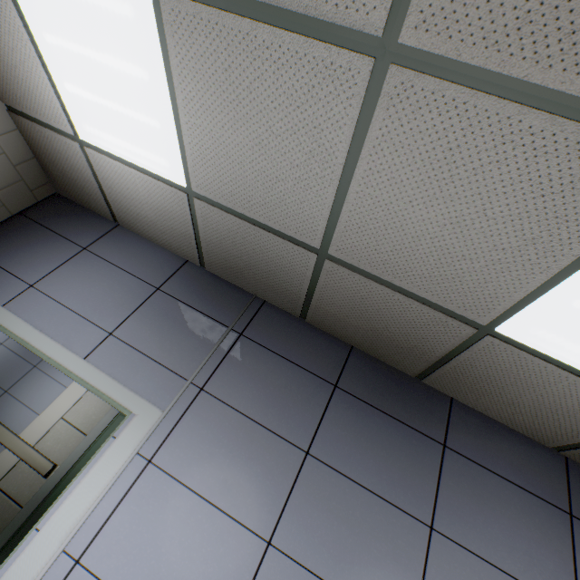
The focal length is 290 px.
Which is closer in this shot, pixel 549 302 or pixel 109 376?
pixel 549 302

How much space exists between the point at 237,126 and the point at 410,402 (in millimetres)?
2103

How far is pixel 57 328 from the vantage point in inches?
83.3

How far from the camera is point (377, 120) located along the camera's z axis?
1.13 meters

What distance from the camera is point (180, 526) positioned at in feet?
5.14

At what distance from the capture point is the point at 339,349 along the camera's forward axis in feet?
7.54

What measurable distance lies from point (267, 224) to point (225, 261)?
0.68 metres

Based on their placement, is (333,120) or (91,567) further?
(91,567)

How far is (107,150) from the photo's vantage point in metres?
2.07

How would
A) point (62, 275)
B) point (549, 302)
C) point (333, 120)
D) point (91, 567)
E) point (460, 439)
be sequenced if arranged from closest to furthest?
1. point (333, 120)
2. point (549, 302)
3. point (91, 567)
4. point (460, 439)
5. point (62, 275)

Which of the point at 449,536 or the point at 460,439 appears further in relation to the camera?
the point at 460,439

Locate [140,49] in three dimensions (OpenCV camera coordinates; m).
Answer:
(-0.72, -1.16, 1.40)

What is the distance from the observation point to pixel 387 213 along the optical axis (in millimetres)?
1386

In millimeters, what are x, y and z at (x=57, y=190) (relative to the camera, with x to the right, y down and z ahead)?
(-2326, -993, 2902)

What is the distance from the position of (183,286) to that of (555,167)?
236cm

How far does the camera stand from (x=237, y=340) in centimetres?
224

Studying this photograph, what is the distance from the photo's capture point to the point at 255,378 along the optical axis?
2082 mm

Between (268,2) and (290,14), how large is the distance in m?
0.09

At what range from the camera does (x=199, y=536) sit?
1552 mm

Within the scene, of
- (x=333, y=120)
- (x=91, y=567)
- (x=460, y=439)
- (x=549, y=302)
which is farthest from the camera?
(x=460, y=439)

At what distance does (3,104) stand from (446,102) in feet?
10.5

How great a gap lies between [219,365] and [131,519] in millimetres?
939

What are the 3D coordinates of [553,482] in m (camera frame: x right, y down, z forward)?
(1.75, 1.28, 1.92)
